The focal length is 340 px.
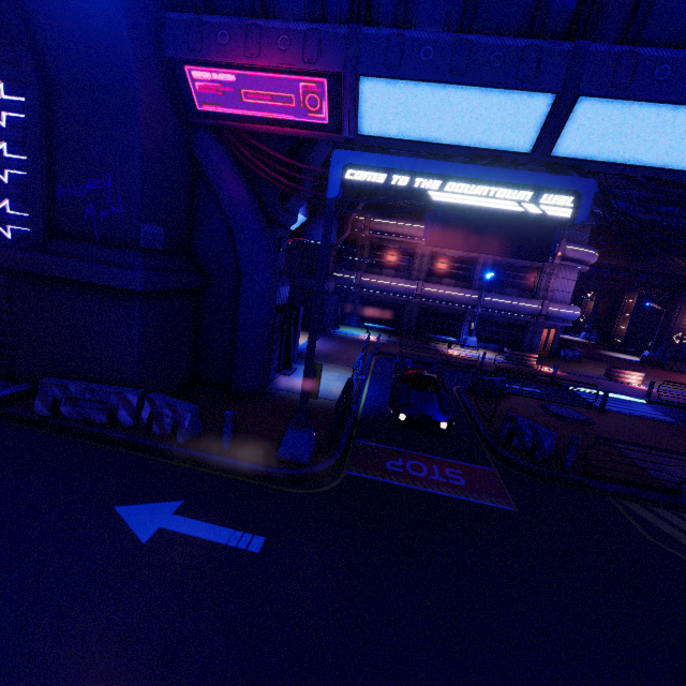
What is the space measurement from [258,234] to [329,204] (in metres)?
4.27

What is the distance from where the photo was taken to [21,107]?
890cm

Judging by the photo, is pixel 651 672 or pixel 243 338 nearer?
pixel 651 672

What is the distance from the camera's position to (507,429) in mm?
11227

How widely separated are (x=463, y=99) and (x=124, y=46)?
802 cm

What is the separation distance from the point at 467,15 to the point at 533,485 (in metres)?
11.7

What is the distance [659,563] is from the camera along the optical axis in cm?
727

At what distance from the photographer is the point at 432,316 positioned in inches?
1160

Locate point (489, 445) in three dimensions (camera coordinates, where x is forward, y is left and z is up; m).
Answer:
(11.33, -4.83, -3.38)

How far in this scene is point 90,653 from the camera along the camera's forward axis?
4.21 meters

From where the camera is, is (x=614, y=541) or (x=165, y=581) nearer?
(x=165, y=581)

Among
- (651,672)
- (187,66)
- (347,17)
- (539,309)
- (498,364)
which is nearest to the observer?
(651,672)

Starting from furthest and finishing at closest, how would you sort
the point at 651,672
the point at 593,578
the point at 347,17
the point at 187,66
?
the point at 187,66, the point at 347,17, the point at 593,578, the point at 651,672

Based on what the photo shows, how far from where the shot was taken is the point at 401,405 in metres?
11.3

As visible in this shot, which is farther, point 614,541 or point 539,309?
point 539,309

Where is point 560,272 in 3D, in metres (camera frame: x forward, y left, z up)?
(27.16, -17.18, 5.56)

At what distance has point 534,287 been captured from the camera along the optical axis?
2773cm

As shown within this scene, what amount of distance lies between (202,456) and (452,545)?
19.3 feet

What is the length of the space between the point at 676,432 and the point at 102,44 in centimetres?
2437

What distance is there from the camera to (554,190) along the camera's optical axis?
269 inches

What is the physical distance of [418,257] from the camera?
28297 mm

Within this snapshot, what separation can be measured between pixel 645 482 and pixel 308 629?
10957 millimetres

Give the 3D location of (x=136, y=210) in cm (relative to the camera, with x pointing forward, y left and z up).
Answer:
(902, 542, 348)
